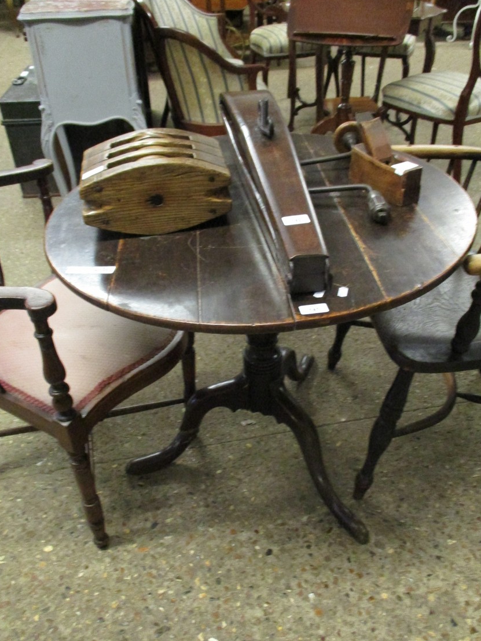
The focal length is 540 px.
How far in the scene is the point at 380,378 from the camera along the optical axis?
6.30 ft

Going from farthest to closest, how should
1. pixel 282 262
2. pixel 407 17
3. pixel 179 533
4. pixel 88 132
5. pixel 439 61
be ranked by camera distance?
pixel 439 61 > pixel 88 132 > pixel 407 17 > pixel 179 533 > pixel 282 262

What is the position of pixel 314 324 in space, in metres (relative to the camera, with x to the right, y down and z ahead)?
(0.12, 0.01, 0.88)

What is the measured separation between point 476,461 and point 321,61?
223 cm

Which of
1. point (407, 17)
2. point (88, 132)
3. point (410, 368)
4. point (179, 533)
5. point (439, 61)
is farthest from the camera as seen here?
point (439, 61)

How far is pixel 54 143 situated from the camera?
9.24 ft

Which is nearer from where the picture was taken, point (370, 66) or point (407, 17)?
point (407, 17)

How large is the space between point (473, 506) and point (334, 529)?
1.32 ft

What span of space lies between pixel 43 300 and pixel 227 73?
6.89 feet

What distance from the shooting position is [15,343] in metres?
1.31

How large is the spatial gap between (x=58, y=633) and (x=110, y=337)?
0.70 m

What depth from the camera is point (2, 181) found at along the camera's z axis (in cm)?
137

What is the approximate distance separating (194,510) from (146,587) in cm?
24

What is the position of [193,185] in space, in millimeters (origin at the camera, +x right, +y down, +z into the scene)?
(-91, -259, 1041)

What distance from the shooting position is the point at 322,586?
1.33m

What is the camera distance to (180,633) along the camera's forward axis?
4.09ft

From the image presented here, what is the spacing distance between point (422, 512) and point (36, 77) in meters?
2.29

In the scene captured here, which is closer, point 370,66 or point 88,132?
point 88,132

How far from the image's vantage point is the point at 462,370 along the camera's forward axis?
1.22m

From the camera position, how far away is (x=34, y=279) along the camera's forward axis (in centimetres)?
240

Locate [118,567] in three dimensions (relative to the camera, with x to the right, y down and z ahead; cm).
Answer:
(-31, 63, 137)

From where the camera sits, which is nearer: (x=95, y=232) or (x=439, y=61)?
(x=95, y=232)

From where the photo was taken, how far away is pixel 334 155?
4.47 feet
